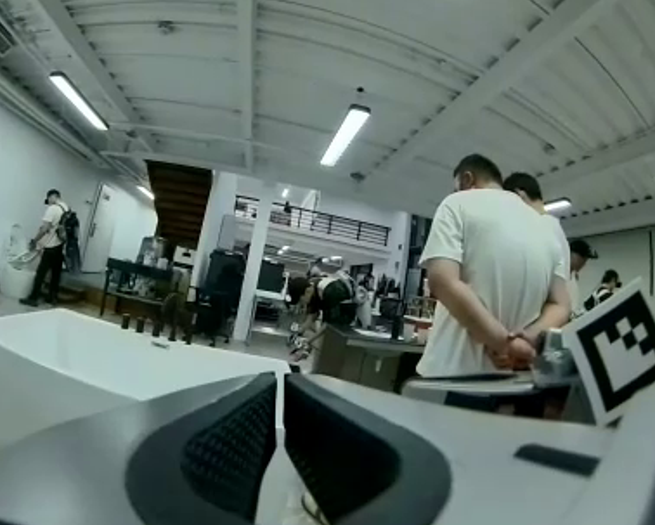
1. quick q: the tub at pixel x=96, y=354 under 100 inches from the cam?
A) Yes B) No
A
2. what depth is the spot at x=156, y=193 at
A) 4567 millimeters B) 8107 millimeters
A
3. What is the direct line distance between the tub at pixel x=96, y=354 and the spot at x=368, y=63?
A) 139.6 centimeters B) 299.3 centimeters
B
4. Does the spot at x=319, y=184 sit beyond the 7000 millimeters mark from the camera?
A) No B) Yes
A
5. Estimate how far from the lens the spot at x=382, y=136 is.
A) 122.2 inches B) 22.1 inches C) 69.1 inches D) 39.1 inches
A
